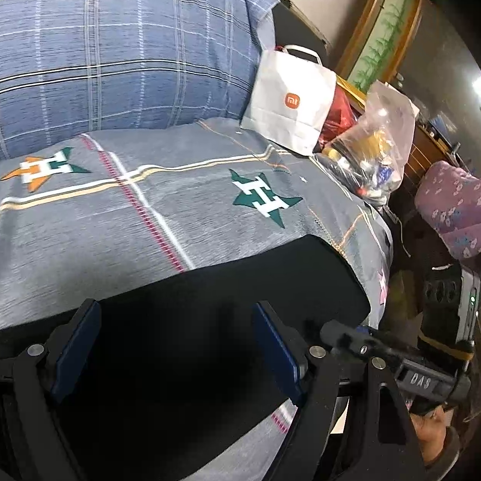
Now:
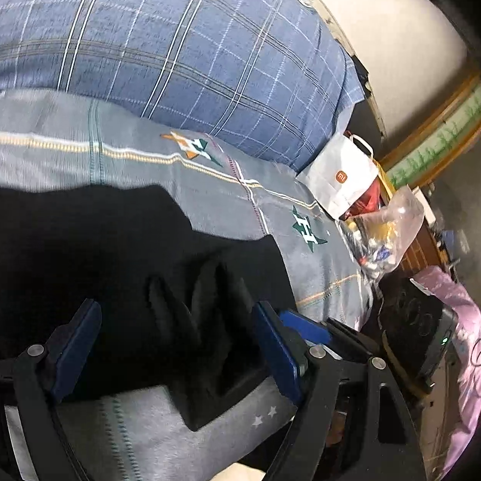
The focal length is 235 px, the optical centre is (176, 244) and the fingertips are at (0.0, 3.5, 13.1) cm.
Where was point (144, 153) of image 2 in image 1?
out of view
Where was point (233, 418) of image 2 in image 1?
out of view
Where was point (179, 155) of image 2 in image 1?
[11, 198]
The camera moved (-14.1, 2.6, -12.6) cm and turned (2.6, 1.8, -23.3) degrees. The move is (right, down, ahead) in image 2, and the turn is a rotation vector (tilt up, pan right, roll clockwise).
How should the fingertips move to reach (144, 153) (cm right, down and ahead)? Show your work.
Match in image 1: out of view, so can't triangulate
Estimated depth ≈ 27.4 cm
Right of the camera ≈ -4.0 cm
Down from the camera ≈ -11.3 cm
Offset = (right, down, depth) - fingertips = (-4.0, -11.3, 27.4) - (0.0, 3.5, 13.1) = (-4.0, -14.8, 14.3) cm
Is that point where the fingertips would close? no
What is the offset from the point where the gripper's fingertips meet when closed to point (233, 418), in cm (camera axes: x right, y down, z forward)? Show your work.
Match in image 1: out of view, so can't triangulate
Estimated depth ≈ 17.3 cm
Right of the camera ≈ 5.3 cm
Down from the camera ≈ 16.4 cm
Offset = (right, down, depth) - fingertips = (5.3, 16.4, 17.3) - (0.0, 3.5, 13.1) = (5.3, 12.9, 4.2) cm
Is that point where the fingertips would close? no
